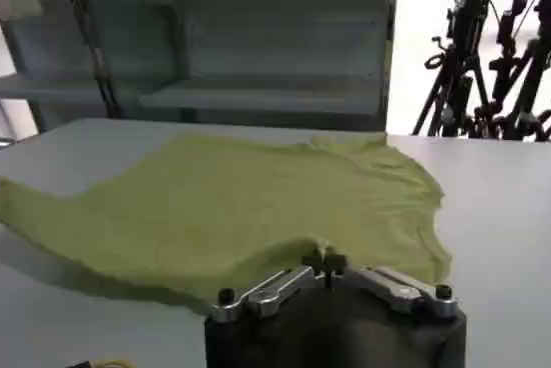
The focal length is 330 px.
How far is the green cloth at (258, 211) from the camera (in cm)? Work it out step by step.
Actual size ~ 50.7 cm
Edges: (13, 230), (440, 198)
Size in the image = sqrt((440 - 13)**2 + (230 - 198)**2) = 428 px
Depth = focal length * actual size / size in the image = 330 * 50.7 / 428 = 39.1 cm
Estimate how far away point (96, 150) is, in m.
0.641
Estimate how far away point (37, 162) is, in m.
0.602
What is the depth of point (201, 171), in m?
0.548
